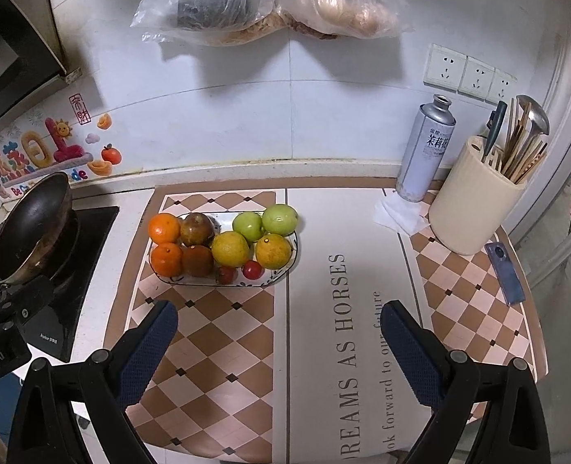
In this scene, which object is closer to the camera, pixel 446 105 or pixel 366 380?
pixel 366 380

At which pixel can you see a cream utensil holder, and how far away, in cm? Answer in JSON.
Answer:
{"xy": [472, 206], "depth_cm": 36.2}

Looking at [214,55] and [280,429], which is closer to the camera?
[280,429]

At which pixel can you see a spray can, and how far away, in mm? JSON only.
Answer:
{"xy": [427, 148], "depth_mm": 419}

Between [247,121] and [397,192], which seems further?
[397,192]

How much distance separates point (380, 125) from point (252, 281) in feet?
1.329

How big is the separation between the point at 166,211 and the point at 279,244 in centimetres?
30.1

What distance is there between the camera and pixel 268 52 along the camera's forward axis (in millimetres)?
356

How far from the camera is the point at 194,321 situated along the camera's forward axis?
0.384 meters

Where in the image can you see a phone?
(504, 274)

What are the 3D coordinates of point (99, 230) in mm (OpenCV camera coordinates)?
(-457, -2, 501)

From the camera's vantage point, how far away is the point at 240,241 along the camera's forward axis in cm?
40.7

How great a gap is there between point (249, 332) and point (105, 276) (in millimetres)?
334

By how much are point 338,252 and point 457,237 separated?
9.79 inches

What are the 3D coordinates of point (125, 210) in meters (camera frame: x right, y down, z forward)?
(-0.401, -0.053, 0.542)

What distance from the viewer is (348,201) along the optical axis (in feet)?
1.756

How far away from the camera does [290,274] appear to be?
17.13 inches

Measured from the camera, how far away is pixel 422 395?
0.067 meters

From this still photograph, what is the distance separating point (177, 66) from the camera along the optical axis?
0.359 metres

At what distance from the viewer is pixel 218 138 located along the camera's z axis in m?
0.503
